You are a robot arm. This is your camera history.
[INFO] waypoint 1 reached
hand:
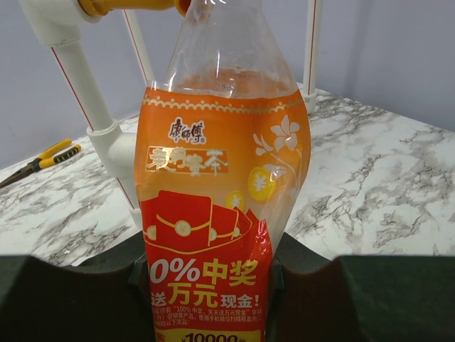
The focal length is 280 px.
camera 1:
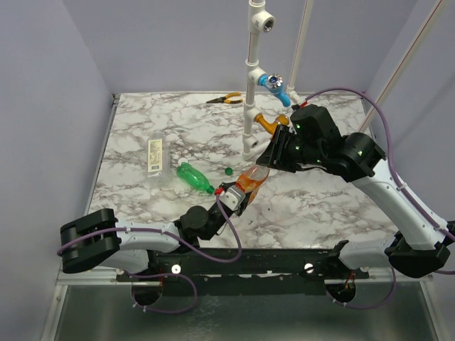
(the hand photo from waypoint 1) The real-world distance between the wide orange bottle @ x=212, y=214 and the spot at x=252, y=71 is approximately 4.7 centimetres.
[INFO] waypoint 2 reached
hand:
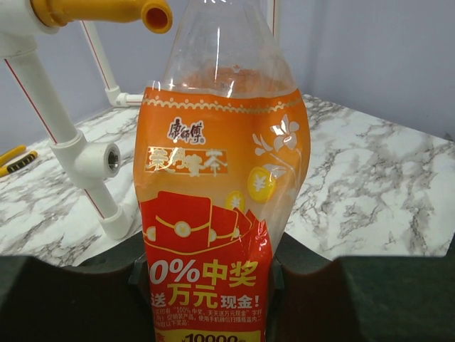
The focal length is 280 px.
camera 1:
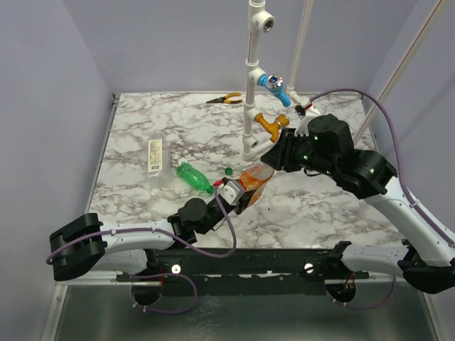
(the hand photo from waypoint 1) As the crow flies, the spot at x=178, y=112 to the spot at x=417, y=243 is 38.8 centimetres.
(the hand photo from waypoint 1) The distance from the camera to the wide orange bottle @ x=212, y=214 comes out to 7.4 centimetres.
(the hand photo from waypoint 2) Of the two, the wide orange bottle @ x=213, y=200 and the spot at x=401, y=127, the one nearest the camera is the wide orange bottle @ x=213, y=200.
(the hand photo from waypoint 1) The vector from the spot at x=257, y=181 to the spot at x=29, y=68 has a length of 63.6 centimetres.
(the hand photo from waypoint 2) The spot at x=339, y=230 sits 39.3 centimetres from the camera.
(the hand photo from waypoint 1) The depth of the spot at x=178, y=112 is 7.5 centimetres.
